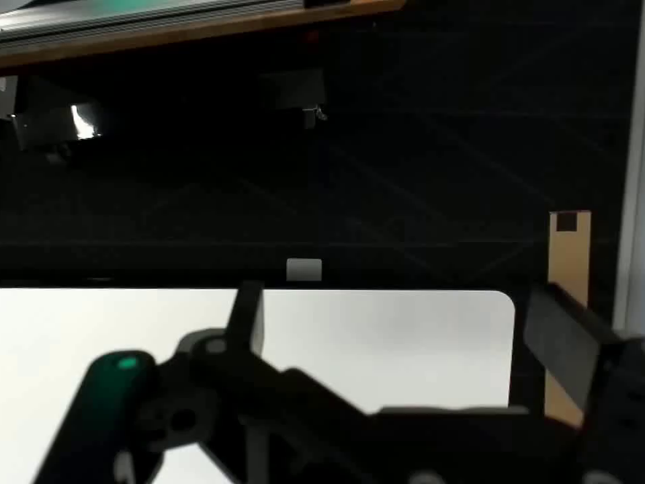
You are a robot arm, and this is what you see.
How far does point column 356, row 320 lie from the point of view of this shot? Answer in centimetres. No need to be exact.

40cm.

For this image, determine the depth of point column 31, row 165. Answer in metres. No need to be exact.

0.59m.

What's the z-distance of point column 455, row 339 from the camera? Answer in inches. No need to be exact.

16in.

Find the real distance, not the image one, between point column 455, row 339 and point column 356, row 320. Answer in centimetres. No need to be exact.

8cm.

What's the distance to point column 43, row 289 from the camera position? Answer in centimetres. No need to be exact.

37cm.

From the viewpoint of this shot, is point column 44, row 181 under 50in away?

Yep.

